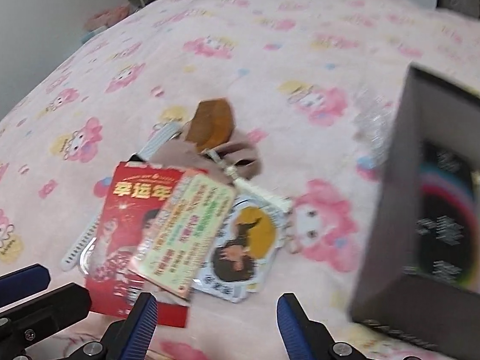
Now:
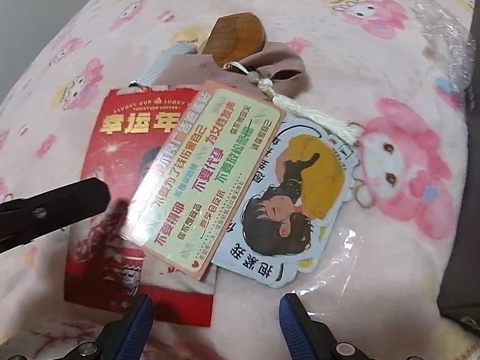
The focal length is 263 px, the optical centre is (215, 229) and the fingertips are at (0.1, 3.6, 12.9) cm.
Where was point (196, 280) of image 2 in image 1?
[180, 297]
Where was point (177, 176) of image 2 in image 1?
[169, 232]
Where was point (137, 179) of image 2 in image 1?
[141, 230]
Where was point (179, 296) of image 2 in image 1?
[165, 306]
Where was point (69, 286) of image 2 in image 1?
[87, 298]
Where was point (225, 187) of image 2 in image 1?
[200, 240]
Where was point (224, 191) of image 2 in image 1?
[199, 242]
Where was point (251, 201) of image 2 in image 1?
[217, 248]
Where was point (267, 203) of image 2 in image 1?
[227, 250]
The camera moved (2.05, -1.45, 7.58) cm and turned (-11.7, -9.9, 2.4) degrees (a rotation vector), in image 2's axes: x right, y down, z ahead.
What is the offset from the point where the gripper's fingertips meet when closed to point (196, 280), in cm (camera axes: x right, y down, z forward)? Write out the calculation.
Match in image 1: (180, 297)
Lens distortion: small
Corrected for the turn = (180, 297) rotated by (11.7, 9.9, -2.4) degrees = (228, 242)
Parallax in y = 242 - 280 = -38 px
Pixels from centre = 242 - 229 = 13 px
Depth = (focal length * move down - pixels from centre * move ahead) / parallax = (263 * (-1.45) - 13 * 7.58) / (-38) = (-381.35 - 98.54) / (-38) = -479.89 / (-38) = 12.6 cm
Right of the camera = (x - centre x) * depth / focal length = (196 - 215) * 12.6 / 263 = -0.9 cm
Down from the camera = (y - centre y) * depth / focal length = (280 - 229) * 12.6 / 263 = 2.4 cm
From the fingertips = (right, down, depth) - fingertips = (-0.9, 2.4, 12.6) - (0.1, 3.6, 12.9) = (-1.0, -1.2, -0.3) cm
If I closed now, would that point be between the fingertips? maybe
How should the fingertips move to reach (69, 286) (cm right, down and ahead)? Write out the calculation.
Match in image 1: (87, 298)
Lens distortion: large, but it has little effect on this depth
Corrected for the turn = (87, 298) rotated by (11.7, 9.9, -2.4) degrees = (144, 244)
Parallax in x = 144 - 69 = 75 px
Pixels from centre = 144 - 215 = -71 px
Depth = (focal length * move right - pixels from centre * move ahead) / parallax = (263 * 2.05 - (-71) * 7.58) / 75 = (539.15 - (-538.18)) / 75 = 1077.33 / 75 = 14.4 cm
Right of the camera: about -9.1 cm
Down from the camera: about 3.5 cm
From the fingertips = (right, down, depth) - fingertips = (-9.1, 3.5, 14.4) - (0.1, 3.6, 12.9) = (-9.2, -0.1, 1.5) cm
If I closed now, would that point be between the fingertips? no
